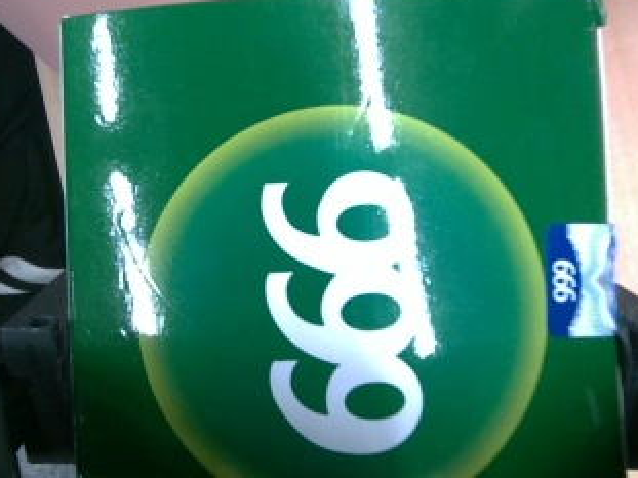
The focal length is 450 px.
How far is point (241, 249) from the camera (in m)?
0.07
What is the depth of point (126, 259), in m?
0.07
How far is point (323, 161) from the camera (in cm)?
6.4
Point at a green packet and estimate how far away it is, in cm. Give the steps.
Position in the image: (341, 239)
Opposite edges: (70, 246), (610, 229)
Size in pixels = sqrt((610 - 70)^2 + (246 - 229)^2) = 540 px
Actual size ≈ 7.9 cm
Distance = focal length * actual size / size in pixels = 450 * 7.9 / 540 = 6.6 cm
